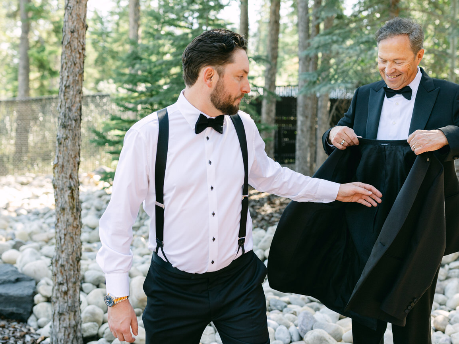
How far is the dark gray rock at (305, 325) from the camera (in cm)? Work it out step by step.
Opposite edges: (299, 333), (315, 318)
True span ~ 19.2 cm
Span in the image = sqrt((315 - 299)**2 + (333 - 318)**2) = 22 px
Focal length ~ 440 px
Depth = focal length * true span / span in the image = 440 * 19.2 / 22 = 384.0 cm
